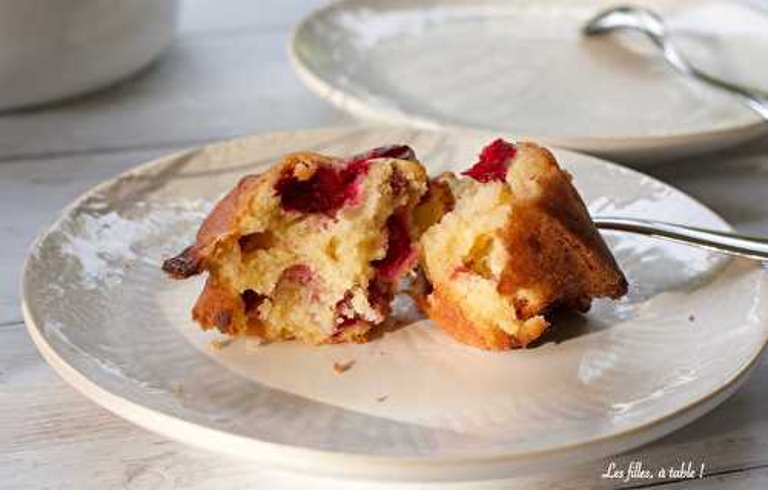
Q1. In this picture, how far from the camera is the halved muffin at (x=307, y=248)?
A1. 18.2 inches

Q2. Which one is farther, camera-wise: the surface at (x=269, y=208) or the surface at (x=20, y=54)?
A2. the surface at (x=20, y=54)

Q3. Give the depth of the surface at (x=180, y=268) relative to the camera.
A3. 17.9 inches

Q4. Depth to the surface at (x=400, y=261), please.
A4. 18.4 inches

